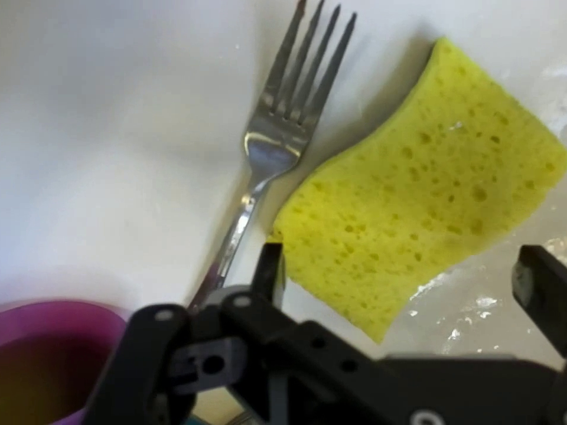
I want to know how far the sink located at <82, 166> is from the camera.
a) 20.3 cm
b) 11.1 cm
a
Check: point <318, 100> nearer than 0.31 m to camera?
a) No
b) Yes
b
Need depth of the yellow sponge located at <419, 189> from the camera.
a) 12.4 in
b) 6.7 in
b
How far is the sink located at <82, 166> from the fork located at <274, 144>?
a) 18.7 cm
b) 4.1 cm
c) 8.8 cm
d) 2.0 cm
c
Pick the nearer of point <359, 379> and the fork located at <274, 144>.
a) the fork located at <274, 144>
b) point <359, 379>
b
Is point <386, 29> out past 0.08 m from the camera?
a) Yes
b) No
a
